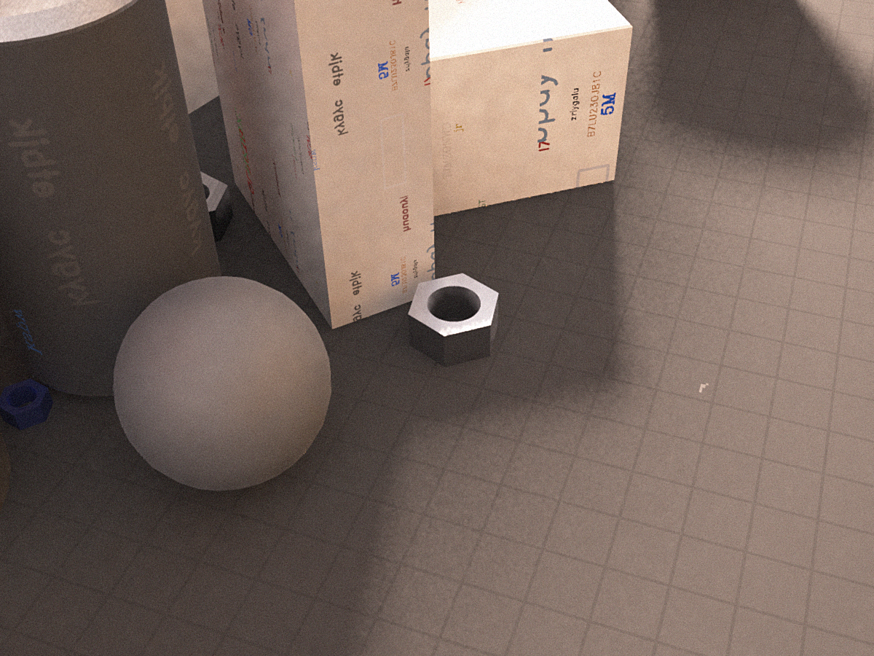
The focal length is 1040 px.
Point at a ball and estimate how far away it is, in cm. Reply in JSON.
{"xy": [222, 383], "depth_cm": 25.0}
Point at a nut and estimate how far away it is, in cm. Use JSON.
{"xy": [453, 304], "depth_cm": 33.3}
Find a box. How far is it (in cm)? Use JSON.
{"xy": [524, 98], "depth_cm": 35.4}
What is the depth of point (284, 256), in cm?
36.0
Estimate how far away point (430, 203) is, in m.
0.320
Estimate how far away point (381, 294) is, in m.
0.334
